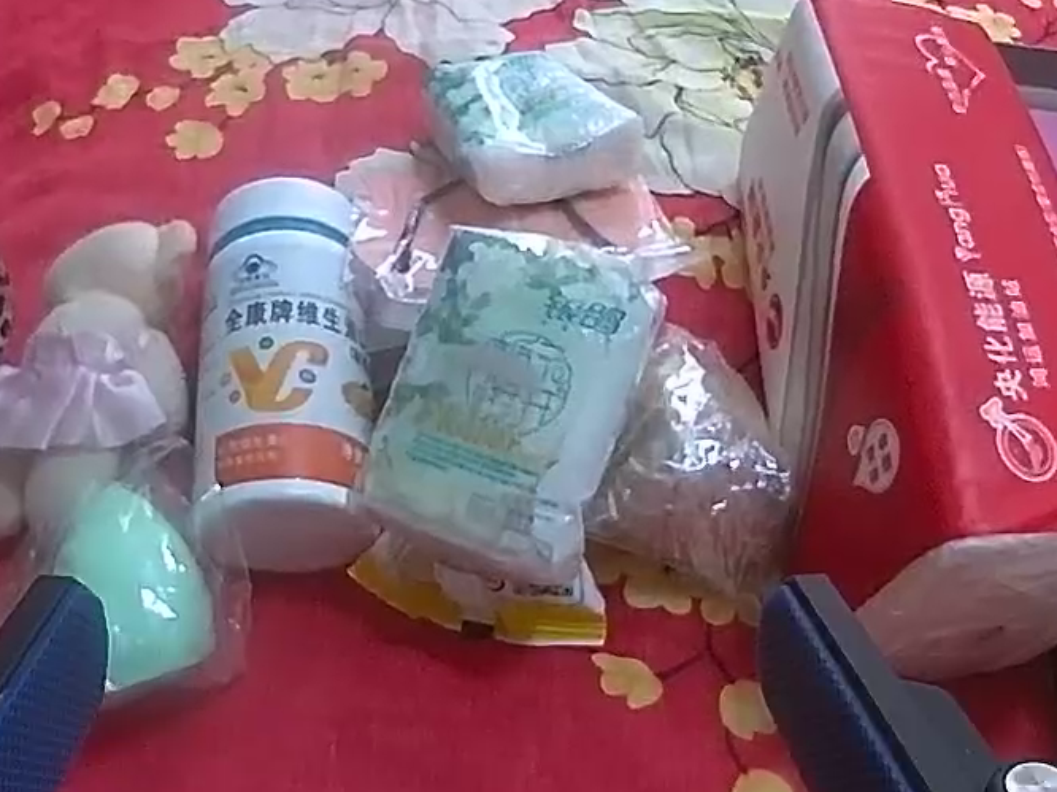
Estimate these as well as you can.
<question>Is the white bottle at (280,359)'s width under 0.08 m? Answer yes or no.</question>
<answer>Yes</answer>
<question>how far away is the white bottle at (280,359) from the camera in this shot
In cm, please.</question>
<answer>25.1 cm</answer>
